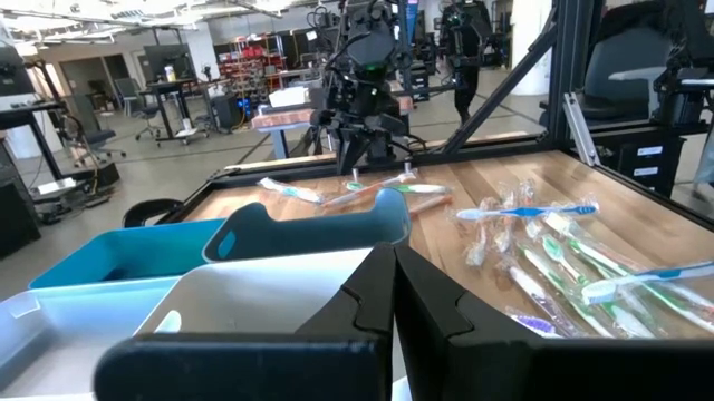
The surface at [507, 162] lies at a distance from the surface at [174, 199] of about 0.636 metres.
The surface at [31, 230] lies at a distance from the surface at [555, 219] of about 4.045 metres.
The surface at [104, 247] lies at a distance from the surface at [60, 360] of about 0.152 metres.
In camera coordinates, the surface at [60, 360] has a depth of 0.354 metres.
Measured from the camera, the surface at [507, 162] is 0.714 metres away.
